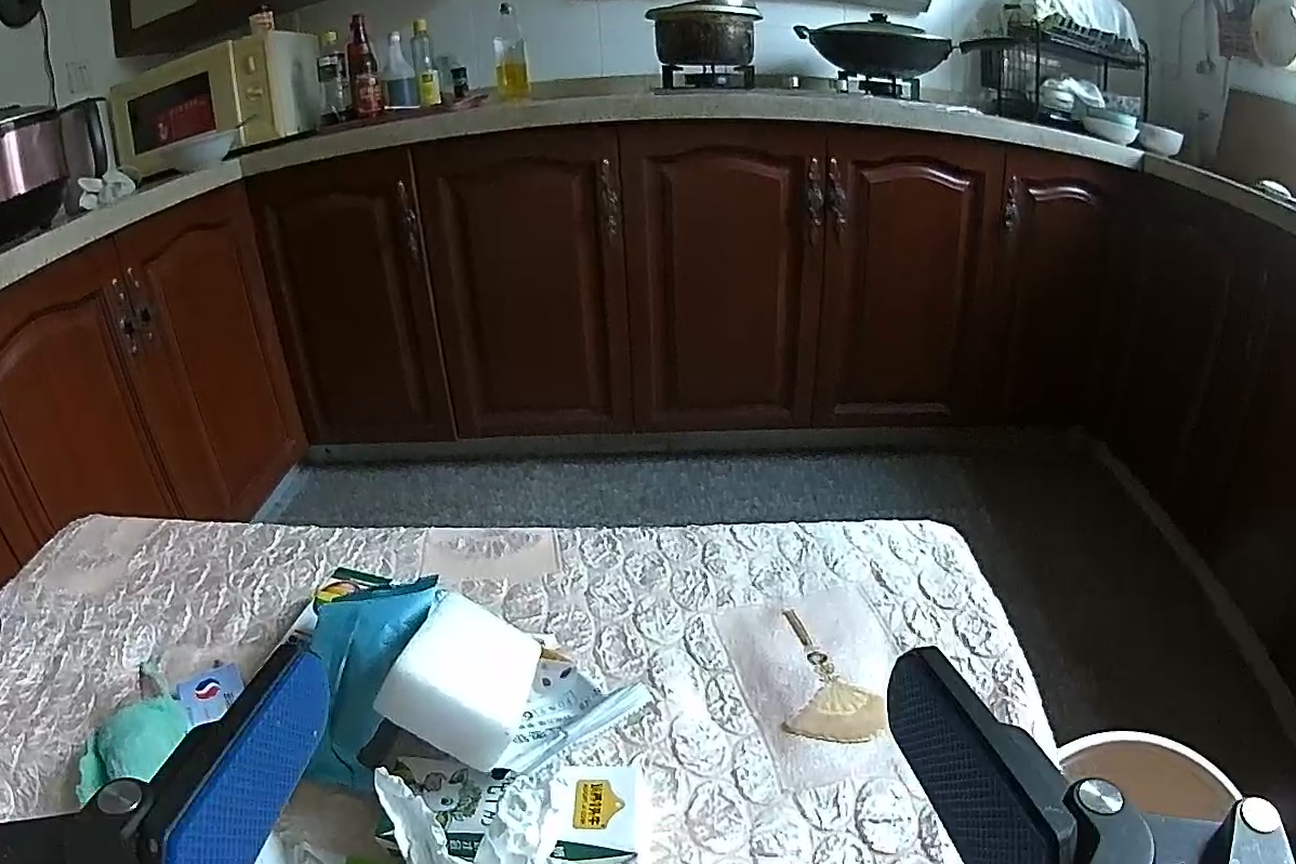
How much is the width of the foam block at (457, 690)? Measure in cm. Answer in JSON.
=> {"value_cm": 6}
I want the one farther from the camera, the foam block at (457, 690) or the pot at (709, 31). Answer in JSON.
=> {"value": "pot"}
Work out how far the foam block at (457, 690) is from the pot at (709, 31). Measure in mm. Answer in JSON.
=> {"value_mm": 1380}
